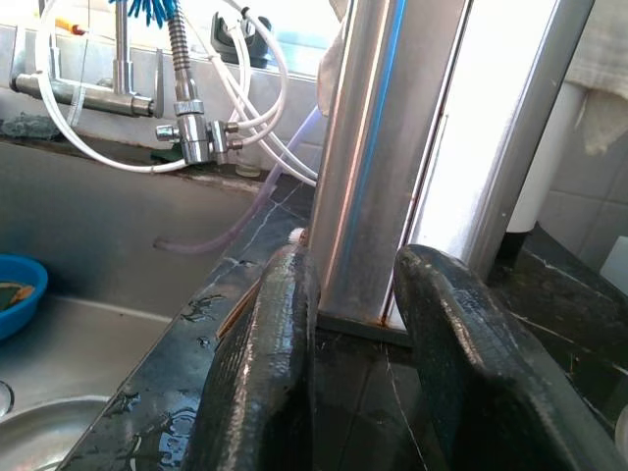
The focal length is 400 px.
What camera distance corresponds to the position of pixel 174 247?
52.8 cm

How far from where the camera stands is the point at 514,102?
17.9cm

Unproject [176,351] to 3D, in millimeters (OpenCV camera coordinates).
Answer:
(-70, 63, 201)

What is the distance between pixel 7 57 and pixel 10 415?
449 mm

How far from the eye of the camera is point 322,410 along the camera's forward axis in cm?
18.3

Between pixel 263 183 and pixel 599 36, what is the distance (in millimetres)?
352

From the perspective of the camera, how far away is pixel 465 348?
2.44 inches

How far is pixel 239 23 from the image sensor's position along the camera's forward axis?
1.642ft

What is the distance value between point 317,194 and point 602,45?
0.902 ft

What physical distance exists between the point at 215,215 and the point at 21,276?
311 mm

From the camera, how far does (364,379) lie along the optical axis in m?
0.206

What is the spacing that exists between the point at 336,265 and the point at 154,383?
11.1cm

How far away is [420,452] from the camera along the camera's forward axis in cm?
16.8

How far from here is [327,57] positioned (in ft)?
1.111

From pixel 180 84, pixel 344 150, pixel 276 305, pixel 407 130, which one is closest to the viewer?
pixel 276 305

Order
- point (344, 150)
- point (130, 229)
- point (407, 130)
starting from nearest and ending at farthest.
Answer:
point (407, 130) → point (344, 150) → point (130, 229)

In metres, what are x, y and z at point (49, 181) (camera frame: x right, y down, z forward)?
(-0.347, -0.064, 0.516)

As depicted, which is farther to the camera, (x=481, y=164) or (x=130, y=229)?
(x=130, y=229)

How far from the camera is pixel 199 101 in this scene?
341 mm

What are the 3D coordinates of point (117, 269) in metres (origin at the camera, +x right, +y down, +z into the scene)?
(-0.278, 0.056, 0.558)

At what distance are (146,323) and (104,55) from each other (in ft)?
1.206

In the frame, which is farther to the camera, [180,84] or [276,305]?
[180,84]

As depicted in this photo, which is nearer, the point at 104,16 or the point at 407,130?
the point at 407,130
